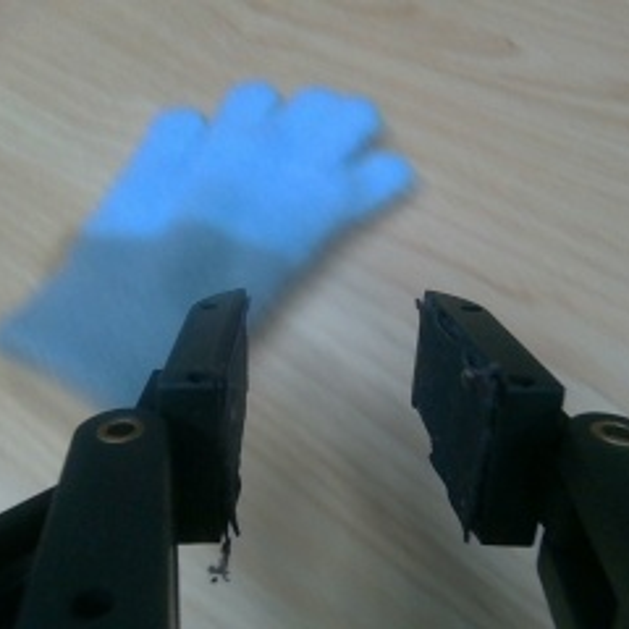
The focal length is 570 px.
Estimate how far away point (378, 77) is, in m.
0.207
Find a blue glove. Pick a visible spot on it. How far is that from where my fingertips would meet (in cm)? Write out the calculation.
Where the fingertips would meet: at (321, 347), depth ≈ 11.2 cm
Blue glove: at (245, 187), depth ≈ 17.4 cm
Forward = object depth − fingertip depth = 17.4 − 11.2 = 6.2 cm
Right of the fingertips ≈ -1.9 cm
Down from the fingertips ≈ -4.5 cm
Total distance = √(forward² + right² + down²) = √(6.2² + (-1.9)² + (-4.5)²) = 7.9 cm
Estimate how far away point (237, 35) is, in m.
0.223
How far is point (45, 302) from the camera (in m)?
0.160
